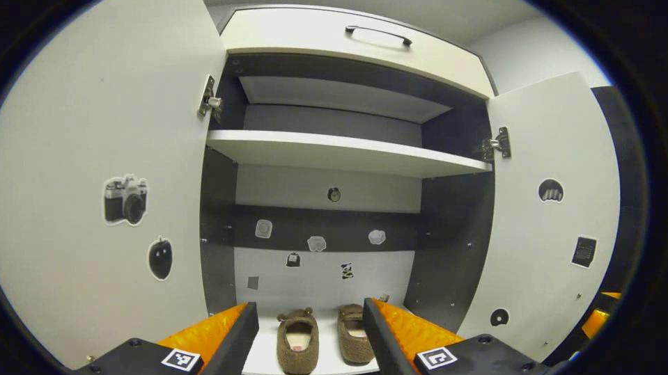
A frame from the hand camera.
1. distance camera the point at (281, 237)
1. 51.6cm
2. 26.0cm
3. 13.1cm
1. 51.6cm
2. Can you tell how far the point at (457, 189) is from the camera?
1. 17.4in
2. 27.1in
1. 17.4in
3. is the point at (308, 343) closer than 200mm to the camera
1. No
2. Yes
1. No
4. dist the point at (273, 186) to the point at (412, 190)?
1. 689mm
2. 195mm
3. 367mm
3. 367mm
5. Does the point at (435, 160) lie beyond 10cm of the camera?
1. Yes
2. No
1. Yes
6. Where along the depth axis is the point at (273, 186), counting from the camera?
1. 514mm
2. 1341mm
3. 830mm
1. 514mm
